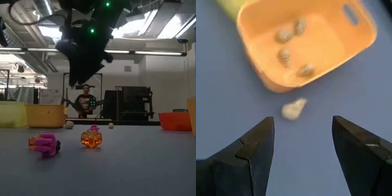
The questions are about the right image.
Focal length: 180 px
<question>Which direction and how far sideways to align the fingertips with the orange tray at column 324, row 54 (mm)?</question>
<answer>Close to 46 millimeters right.</answer>
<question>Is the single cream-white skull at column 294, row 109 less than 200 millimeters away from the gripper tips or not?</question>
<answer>Yep.</answer>
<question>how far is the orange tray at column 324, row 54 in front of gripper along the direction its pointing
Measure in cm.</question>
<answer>16.9 centimeters.</answer>
